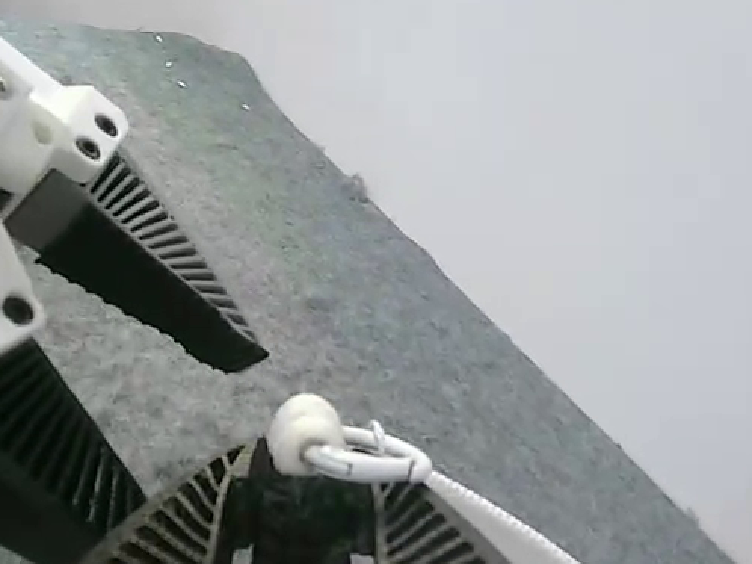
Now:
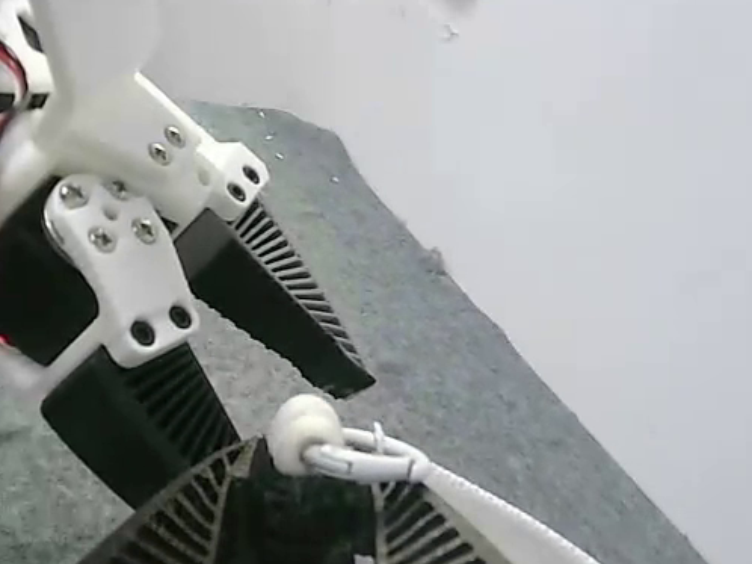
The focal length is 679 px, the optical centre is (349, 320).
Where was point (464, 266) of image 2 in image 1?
[388, 192]
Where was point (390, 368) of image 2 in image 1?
[317, 304]
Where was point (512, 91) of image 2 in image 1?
out of view
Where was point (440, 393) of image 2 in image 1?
[370, 326]
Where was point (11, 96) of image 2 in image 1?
out of view
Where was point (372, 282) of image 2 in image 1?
[292, 214]
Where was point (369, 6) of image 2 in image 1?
out of view
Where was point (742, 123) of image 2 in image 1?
[661, 20]
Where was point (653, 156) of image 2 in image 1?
[573, 61]
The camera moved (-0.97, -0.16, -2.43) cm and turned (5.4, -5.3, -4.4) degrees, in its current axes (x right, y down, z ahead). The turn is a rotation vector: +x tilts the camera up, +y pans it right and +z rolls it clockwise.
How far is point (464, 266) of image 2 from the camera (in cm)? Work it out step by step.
In image 1: (388, 192)
Lens distortion: small
Without the rotation = (388, 192) rotated by (-5.4, 5.3, 4.4) degrees = (458, 262)
Parallax in x = 458 − 464 = -6 px, too small to triangulate
Estimated depth ≈ 62.1 cm
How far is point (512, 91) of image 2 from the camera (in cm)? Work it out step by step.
In image 1: out of view, so can't triangulate
Estimated depth ≈ 57.8 cm
